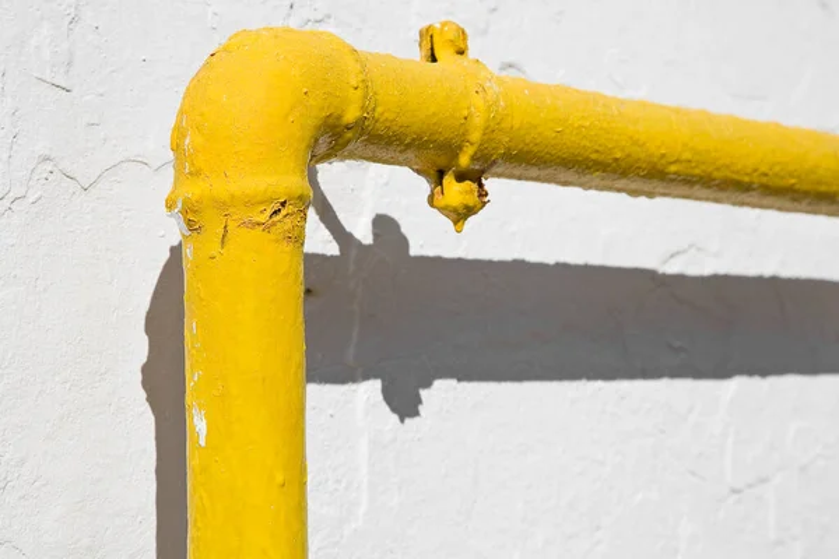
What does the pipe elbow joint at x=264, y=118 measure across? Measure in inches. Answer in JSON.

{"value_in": 2.3}

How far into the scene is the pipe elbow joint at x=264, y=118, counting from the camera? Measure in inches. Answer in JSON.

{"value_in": 19.8}

